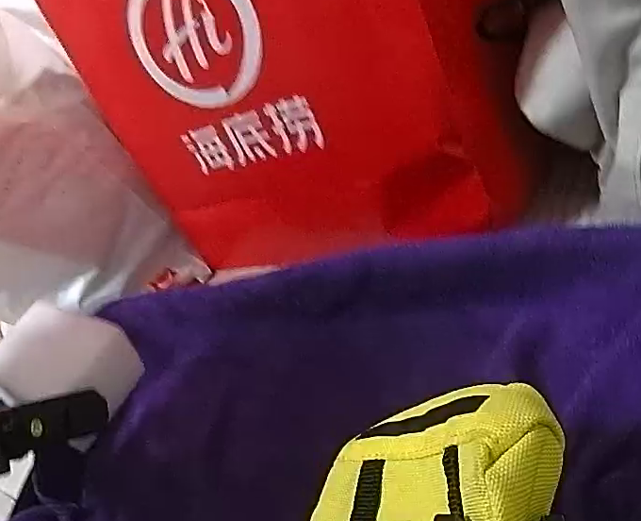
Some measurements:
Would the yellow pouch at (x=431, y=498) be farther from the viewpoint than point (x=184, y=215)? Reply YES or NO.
NO
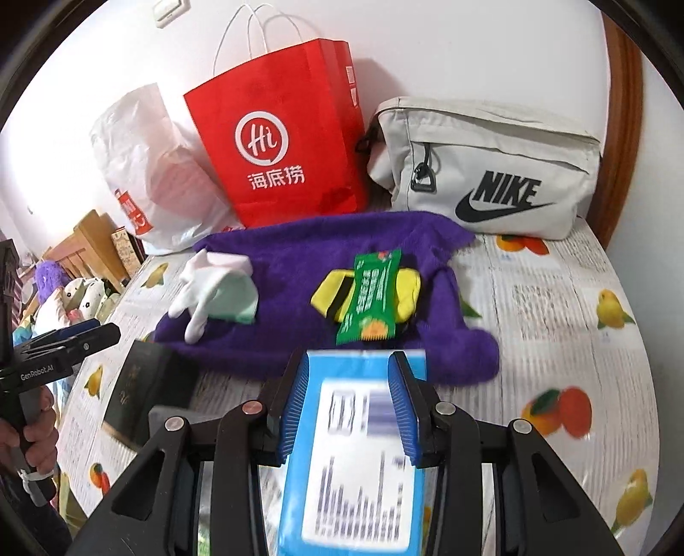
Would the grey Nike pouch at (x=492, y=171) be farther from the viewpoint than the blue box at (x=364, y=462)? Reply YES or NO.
YES
